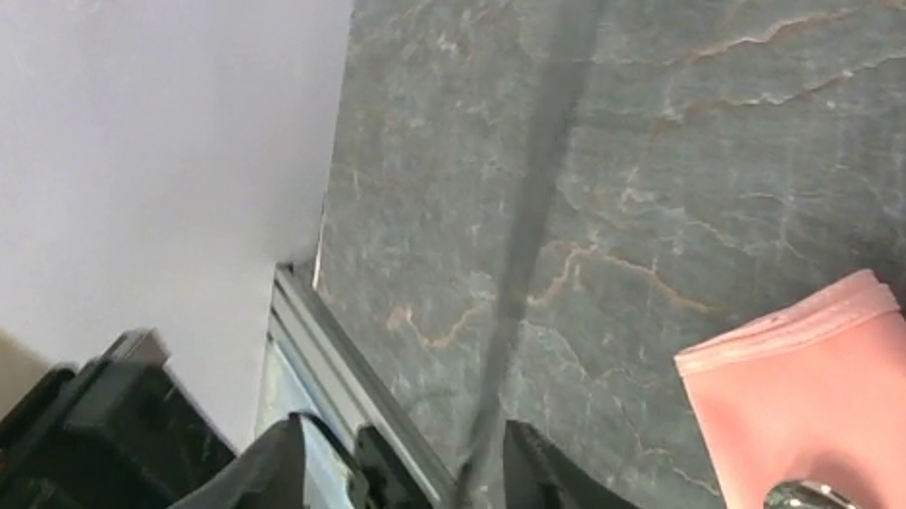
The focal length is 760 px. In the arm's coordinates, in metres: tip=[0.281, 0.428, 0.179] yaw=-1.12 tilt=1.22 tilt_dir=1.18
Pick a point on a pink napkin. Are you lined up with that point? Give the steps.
Pink napkin: at (824, 390)
Going straight down, the gripper lands at: (836, 380)
Error right in the image ≈ -0.005 m
Error up in the image ≈ -0.003 m
Image right, in the arm's axes = (cos(yaw), sin(yaw)) = (cos(-1.12), sin(-1.12)) = (0.436, -0.900)
Image up, in the arm's axes = (-sin(yaw), cos(yaw)) = (0.900, 0.436)
Move = error right × image right + error up × image up = -0.005 × (0.436, -0.900) + (-0.003) × (0.900, 0.436) = (-0.005, 0.003) m
Goal = tip + move = (0.281, 0.428) + (-0.005, 0.003) = (0.276, 0.431) m
Distance to move = √((-0.005)² + 0.003²) = 0.006 m
Lined up (within 0.02 m)? 0.006 < 0.02, so yes
